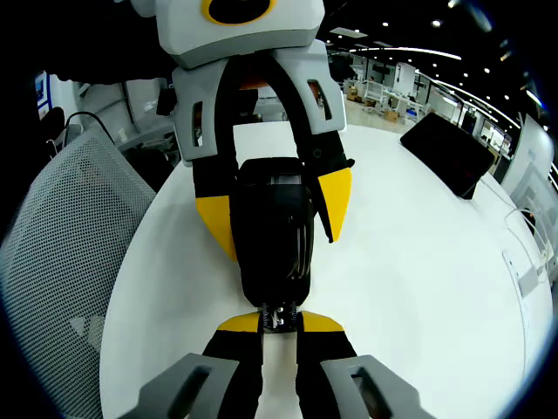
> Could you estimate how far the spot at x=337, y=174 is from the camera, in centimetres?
approx. 10.0 cm
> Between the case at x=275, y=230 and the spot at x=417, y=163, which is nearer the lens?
the case at x=275, y=230
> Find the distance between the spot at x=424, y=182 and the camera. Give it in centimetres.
approx. 24.1 cm
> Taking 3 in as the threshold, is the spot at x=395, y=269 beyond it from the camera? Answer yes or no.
yes
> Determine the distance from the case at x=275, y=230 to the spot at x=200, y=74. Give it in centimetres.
approx. 10.0 cm
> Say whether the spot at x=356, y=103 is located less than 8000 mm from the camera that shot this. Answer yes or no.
yes
